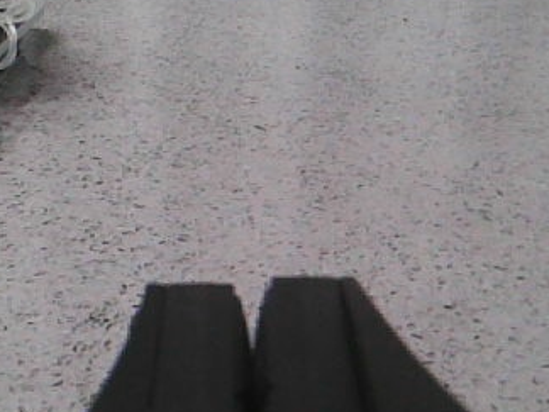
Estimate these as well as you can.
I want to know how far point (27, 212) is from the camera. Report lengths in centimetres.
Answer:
approx. 29.2cm
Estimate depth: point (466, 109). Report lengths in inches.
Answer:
approx. 15.1in
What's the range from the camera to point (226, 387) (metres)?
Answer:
approx. 0.086m
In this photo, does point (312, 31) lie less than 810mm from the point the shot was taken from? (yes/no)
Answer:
yes
